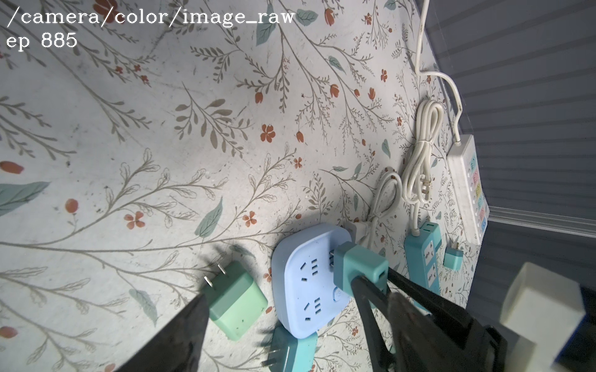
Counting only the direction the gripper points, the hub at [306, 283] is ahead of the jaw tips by 9 cm.
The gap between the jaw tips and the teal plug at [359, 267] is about 11 cm.
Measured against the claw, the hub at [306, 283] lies right.
